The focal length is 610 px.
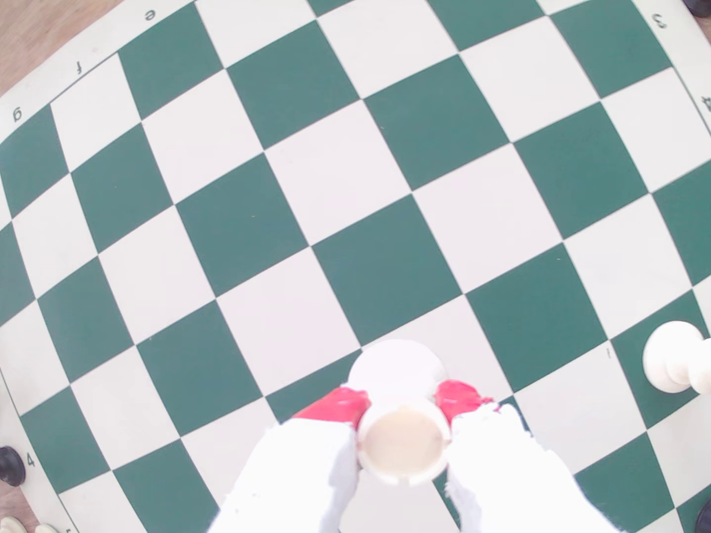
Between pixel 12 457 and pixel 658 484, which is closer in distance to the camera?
pixel 658 484

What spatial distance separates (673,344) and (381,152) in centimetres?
12.0

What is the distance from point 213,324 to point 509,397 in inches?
4.14

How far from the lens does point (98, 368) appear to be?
216 mm

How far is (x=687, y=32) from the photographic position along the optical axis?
19.0 cm

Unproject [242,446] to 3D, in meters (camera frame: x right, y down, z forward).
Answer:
(-0.041, 0.064, 0.207)

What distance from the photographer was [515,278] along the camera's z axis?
19.7 cm

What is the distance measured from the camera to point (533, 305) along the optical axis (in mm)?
196

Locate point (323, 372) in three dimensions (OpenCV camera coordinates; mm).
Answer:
(-11, 36, 205)

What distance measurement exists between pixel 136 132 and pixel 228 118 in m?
0.039

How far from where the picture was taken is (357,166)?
0.205m

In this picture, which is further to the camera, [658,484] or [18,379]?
[18,379]

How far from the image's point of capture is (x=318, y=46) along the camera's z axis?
0.683 feet

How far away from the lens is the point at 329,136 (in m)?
0.206

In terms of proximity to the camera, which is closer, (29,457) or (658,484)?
(658,484)

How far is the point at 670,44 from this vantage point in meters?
0.191

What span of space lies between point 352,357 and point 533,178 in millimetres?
86

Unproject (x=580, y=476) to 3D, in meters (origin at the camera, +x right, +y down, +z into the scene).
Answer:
(0.079, 0.074, 0.191)

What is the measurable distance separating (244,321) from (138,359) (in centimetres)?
4.6

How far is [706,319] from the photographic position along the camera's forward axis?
0.188m

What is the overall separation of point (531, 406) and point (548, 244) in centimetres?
5.5
